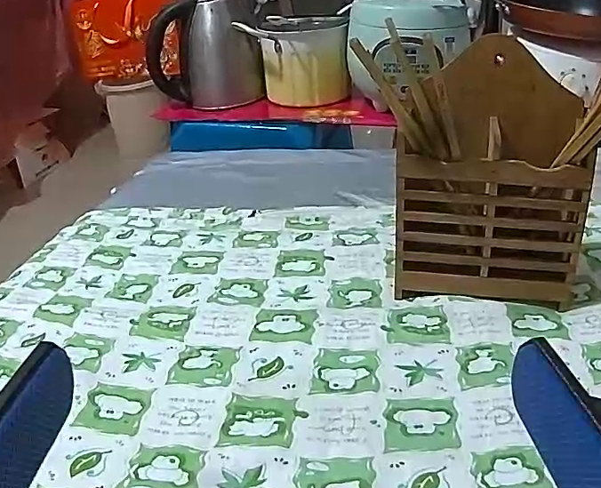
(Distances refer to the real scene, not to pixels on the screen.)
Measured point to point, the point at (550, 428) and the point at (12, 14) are 1.9 m apart.
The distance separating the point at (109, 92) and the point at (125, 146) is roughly 0.2 m.
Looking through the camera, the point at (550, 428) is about 0.1 m away.
